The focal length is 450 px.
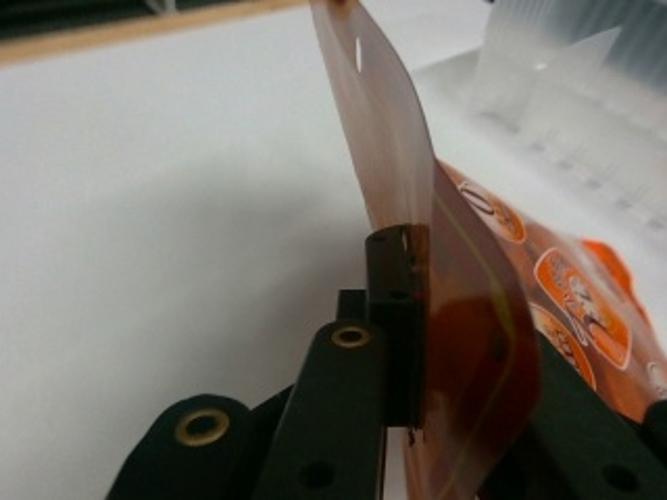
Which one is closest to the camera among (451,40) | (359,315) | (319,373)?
(319,373)

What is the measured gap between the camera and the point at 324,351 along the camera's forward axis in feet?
0.230

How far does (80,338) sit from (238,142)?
15.3 cm

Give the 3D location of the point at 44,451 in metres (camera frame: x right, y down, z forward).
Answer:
(-0.103, 0.072, 0.168)

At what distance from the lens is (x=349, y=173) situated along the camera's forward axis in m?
0.292

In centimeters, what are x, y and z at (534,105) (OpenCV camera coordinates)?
(15.0, -10.8, 32.7)

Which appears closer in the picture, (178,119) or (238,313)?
(238,313)

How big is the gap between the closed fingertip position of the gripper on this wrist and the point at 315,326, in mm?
110

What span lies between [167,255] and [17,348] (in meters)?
0.071

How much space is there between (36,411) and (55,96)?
0.695 feet

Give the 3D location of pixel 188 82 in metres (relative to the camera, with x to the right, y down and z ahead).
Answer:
(-0.104, -0.121, 0.333)

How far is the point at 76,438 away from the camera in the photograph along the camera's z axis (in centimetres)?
17.2

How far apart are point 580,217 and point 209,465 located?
30.7 cm

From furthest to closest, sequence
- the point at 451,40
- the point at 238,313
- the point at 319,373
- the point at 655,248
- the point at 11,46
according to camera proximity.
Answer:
the point at 451,40, the point at 11,46, the point at 655,248, the point at 238,313, the point at 319,373

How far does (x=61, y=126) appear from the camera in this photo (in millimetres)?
283

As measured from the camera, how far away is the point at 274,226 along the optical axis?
0.832 ft

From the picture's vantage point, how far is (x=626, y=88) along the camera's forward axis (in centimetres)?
38.6

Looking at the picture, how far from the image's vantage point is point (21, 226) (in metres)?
0.230

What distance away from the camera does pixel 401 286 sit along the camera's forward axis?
0.089 meters

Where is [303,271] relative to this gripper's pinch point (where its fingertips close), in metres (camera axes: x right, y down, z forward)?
(-0.032, 0.004, 0.123)

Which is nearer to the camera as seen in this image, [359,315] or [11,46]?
[359,315]

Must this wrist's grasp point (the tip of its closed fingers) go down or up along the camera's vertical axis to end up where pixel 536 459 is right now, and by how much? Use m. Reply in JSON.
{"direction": "down", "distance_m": 0.017}

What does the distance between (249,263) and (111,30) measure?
26.2 centimetres

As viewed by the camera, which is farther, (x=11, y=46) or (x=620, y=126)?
(x=11, y=46)

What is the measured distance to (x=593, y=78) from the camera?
0.400 m

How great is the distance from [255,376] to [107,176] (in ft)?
0.486

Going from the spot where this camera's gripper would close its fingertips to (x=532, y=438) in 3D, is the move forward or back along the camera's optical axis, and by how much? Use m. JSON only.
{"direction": "back", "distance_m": 0.060}
